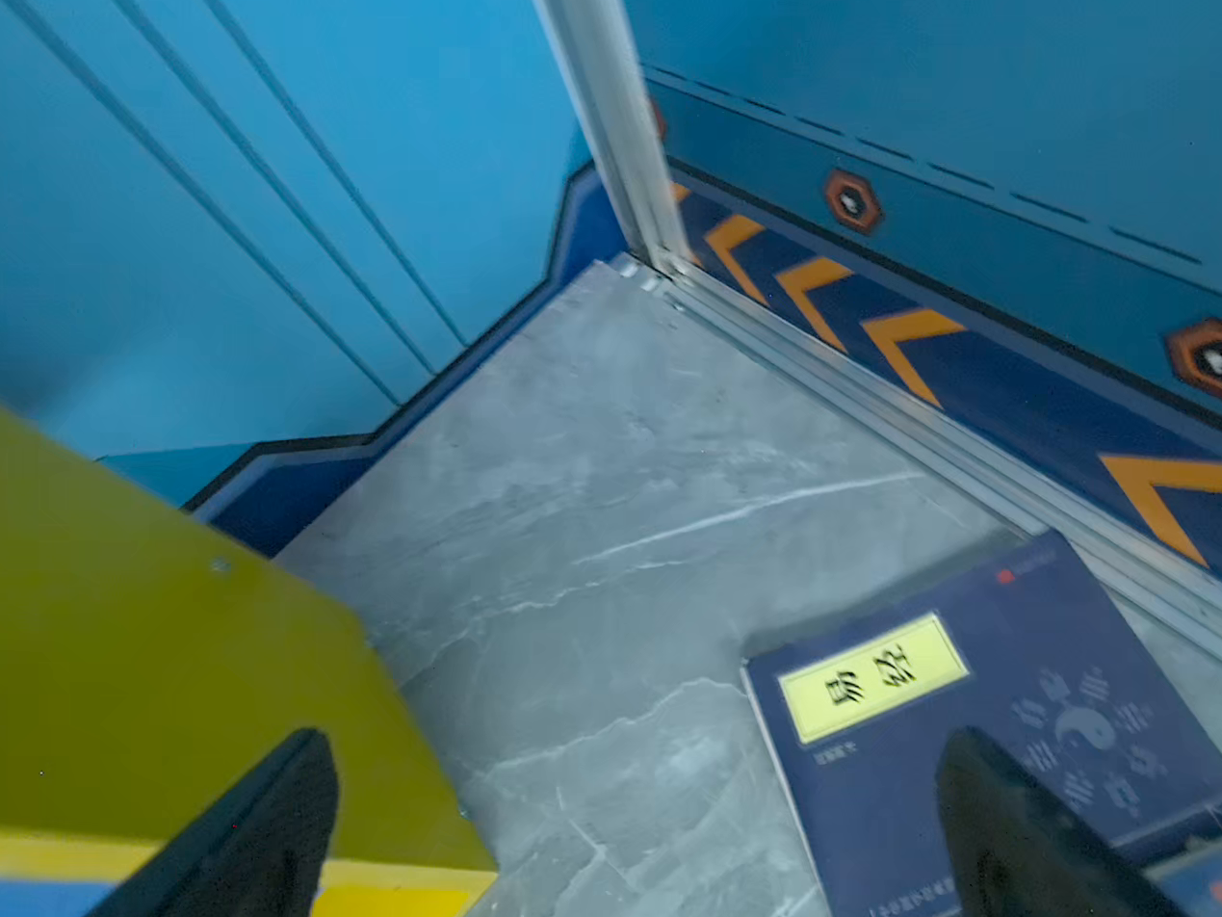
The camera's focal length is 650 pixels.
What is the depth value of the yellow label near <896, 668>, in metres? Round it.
around 0.34 m
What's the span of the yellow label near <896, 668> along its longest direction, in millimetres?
around 89 mm
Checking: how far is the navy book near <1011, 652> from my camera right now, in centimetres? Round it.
around 32 cm
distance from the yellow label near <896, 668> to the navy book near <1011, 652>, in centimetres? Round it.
around 6 cm
